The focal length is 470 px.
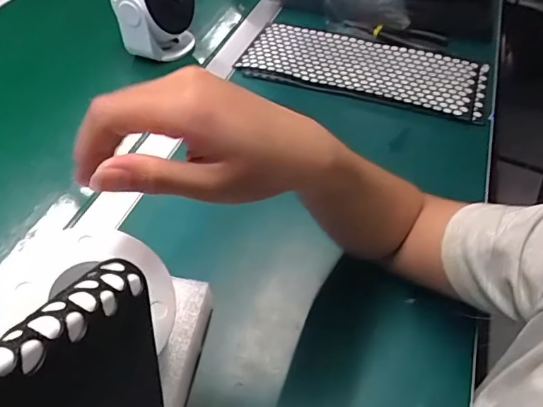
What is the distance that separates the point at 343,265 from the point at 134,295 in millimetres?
274

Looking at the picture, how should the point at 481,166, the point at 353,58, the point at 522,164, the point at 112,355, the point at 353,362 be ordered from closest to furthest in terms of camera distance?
the point at 112,355
the point at 353,362
the point at 481,166
the point at 353,58
the point at 522,164

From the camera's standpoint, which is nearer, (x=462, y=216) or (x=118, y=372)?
(x=118, y=372)

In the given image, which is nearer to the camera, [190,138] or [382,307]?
[190,138]

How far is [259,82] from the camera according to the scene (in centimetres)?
65.2

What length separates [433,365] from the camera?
386 mm

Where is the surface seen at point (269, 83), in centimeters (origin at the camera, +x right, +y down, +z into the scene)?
(-0.3, -16.3, 64.7)

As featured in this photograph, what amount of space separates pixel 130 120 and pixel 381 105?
0.474m

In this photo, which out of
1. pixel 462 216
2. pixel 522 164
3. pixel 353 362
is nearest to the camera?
pixel 462 216

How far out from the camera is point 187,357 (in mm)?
347

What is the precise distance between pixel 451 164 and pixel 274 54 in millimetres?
294

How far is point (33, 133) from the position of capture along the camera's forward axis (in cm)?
87.6

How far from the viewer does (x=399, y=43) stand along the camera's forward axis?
71.5cm

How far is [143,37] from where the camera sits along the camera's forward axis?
64.3cm

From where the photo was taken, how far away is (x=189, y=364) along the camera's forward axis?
0.348 meters

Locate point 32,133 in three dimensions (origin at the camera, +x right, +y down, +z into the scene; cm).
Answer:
(-44.0, -12.8, 87.5)

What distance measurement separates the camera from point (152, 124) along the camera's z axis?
0.204 m

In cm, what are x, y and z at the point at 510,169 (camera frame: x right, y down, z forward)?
(72.6, -10.2, 144.0)

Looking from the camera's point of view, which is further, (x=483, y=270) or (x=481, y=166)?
(x=481, y=166)

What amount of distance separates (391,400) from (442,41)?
55.4cm

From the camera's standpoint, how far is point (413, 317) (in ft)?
1.364

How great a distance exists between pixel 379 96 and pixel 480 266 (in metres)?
0.353

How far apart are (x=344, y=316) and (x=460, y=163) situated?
0.981 feet
